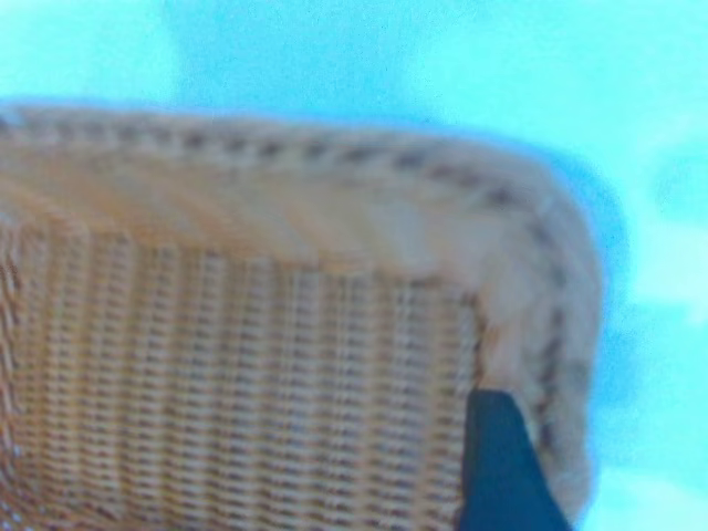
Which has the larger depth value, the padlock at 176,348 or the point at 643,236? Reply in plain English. I'd need a view that shows the padlock, and this one doesn't.
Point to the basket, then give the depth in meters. 254,364, 0.265 m
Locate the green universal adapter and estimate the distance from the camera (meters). I don't see any green universal adapter in this image.
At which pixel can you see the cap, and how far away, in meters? I'd need a view that shows the cap, and this one doesn't.
